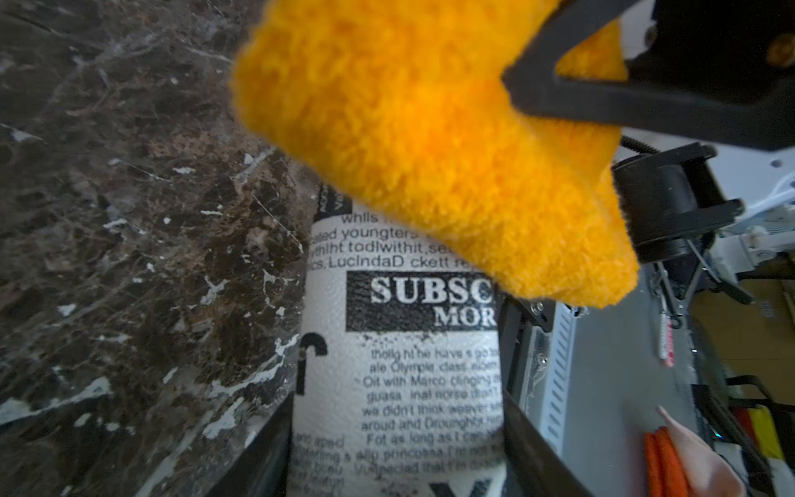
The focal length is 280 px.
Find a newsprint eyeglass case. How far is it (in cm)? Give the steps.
Position in the image: (400, 387)
Edges: (299, 340), (498, 357)
Size in pixels = √((498 - 299)² + (357 - 340)²) = 200 px
True size ≈ 5.6 cm
Depth = focal length · true size / size in pixels = 280 · 5.6 / 200 = 7.8 cm
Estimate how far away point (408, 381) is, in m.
0.07
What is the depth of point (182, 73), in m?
0.17
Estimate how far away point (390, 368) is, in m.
0.07
